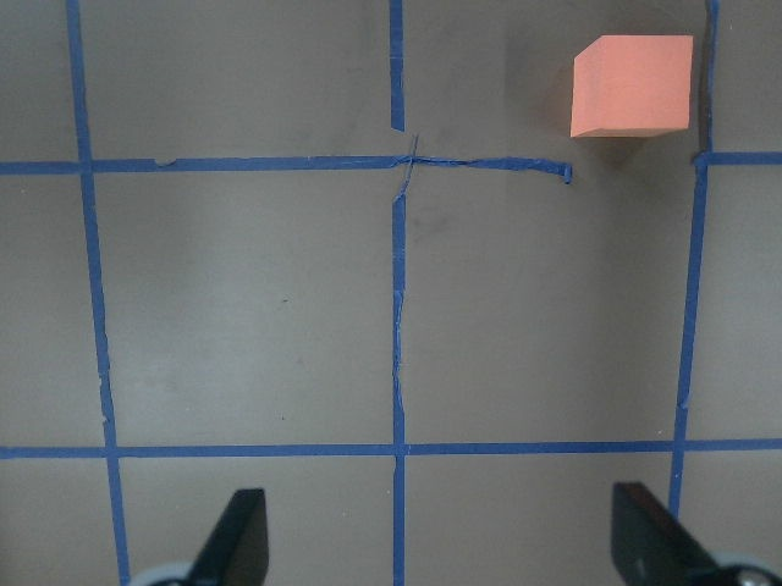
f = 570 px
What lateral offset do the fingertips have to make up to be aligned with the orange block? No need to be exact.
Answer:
right by 6 inches
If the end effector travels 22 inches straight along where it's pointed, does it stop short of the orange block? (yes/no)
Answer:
no
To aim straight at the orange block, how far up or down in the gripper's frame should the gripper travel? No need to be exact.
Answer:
up by 7 inches
